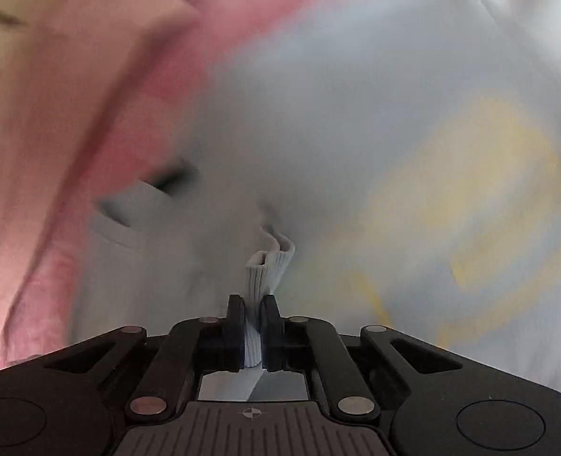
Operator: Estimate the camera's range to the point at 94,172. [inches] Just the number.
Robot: 14.4
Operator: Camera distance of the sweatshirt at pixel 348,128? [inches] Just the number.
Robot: 7.0
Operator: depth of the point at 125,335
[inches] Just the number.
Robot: 3.3
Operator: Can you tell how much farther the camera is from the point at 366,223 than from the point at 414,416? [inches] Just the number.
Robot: 4.1
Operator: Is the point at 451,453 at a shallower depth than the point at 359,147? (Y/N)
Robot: Y.
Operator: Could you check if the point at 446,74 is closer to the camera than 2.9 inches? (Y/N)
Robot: N.
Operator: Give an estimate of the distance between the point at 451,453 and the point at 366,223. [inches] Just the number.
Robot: 4.8
